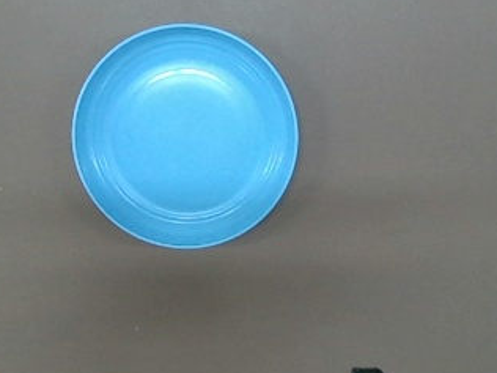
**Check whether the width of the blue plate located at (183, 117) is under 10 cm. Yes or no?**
no

